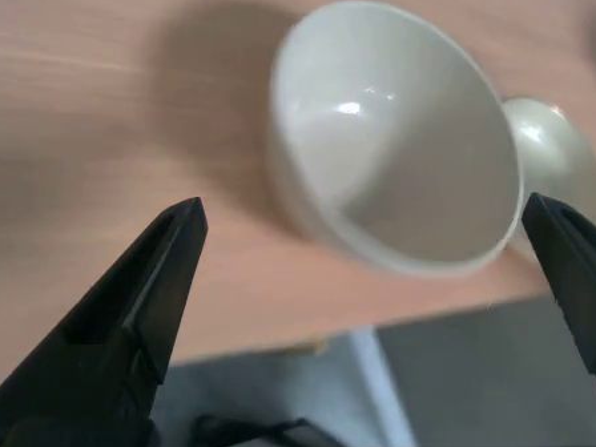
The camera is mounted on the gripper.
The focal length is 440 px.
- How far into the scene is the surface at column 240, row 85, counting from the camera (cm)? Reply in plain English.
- The camera is 23.9 cm from the surface at column 240, row 85.
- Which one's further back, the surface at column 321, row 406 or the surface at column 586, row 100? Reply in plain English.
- The surface at column 321, row 406, it's more distant.
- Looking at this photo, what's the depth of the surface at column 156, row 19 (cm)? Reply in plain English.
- It's roughly 23.2 cm from the lens.
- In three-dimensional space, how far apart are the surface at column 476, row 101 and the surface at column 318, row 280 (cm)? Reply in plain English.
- I get 13.2 cm.
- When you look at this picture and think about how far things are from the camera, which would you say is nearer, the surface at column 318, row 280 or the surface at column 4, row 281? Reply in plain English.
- The surface at column 4, row 281 sits closer.
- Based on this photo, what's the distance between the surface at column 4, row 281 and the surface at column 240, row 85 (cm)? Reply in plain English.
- Straight line: 14.3 cm.
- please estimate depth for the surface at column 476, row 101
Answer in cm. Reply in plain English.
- Around 23.3 cm.
